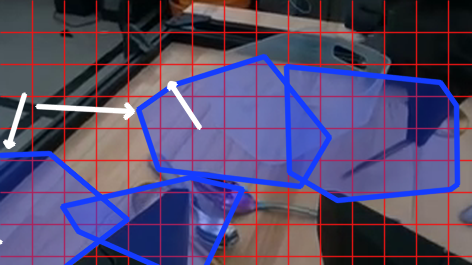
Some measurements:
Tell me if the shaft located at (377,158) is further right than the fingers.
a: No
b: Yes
b

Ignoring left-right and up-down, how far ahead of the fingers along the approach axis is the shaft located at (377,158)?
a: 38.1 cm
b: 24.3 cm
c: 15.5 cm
a

